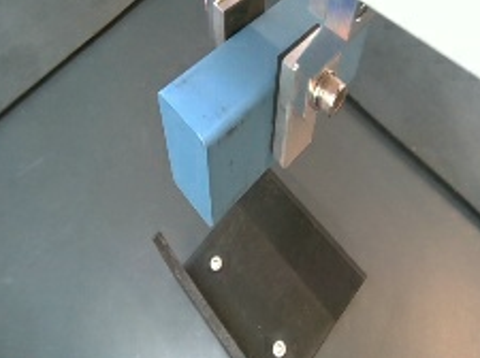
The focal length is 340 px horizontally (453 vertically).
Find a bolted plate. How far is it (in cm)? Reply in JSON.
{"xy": [278, 278], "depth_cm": 28.9}
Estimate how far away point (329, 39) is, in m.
0.12
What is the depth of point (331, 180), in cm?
32.8
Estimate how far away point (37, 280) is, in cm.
30.7
